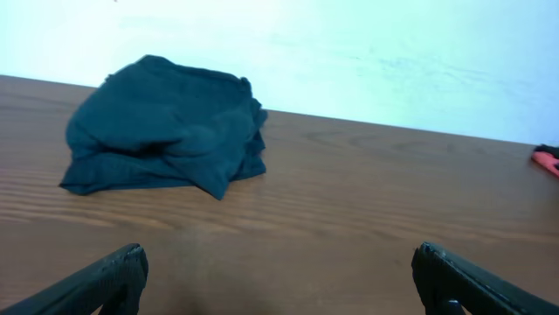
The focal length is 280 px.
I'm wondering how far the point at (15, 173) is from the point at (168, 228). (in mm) It comes to 196 millimetres.
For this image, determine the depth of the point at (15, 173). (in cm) I'd estimate 32.5 centimetres.
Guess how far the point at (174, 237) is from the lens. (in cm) About 29.7 centimetres from the camera.
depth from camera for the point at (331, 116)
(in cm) Its depth is about 64.1 centimetres.
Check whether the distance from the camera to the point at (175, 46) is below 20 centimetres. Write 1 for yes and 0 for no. 0
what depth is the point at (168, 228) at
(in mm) 305 millimetres or so.
